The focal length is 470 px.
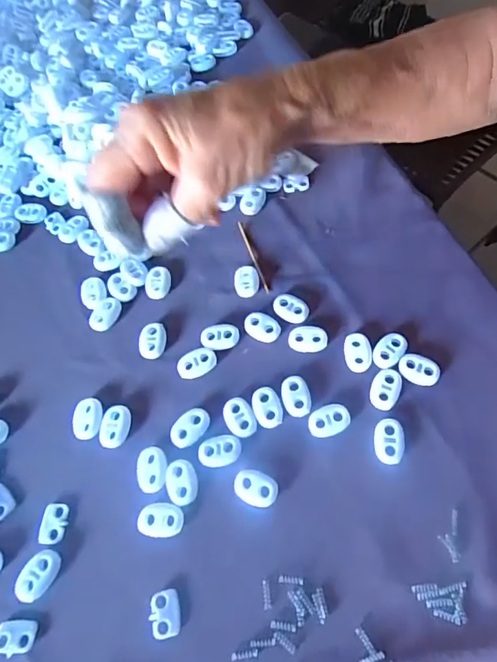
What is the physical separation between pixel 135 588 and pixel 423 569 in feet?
0.451

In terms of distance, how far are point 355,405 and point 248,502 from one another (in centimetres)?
7.4

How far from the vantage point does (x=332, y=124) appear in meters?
0.250

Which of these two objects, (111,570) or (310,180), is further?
(310,180)

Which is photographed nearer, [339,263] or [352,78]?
[352,78]

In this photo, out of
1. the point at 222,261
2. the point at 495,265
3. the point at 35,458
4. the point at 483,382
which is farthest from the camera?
the point at 495,265

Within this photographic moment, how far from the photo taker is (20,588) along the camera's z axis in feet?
0.830

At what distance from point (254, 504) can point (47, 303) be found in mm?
187

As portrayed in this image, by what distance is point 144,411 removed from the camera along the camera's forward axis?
0.925 feet

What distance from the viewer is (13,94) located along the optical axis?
400mm

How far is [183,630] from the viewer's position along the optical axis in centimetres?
23.8

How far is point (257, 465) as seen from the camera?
25.7 cm

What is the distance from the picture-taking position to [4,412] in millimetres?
296

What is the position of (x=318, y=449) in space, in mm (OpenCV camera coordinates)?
(38, 61, 256)

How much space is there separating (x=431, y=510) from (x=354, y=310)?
116 mm

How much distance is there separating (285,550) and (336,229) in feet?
0.633

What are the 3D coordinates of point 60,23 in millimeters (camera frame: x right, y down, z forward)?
(-166, -274, 410)

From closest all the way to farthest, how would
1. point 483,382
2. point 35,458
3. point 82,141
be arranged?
point 483,382 < point 35,458 < point 82,141

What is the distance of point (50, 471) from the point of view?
0.917ft

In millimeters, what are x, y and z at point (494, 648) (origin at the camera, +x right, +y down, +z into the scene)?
(106, 134, 206)

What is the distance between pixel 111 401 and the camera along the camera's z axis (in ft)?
0.941

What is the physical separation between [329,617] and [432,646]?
4.6cm

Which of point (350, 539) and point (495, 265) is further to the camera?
point (495, 265)
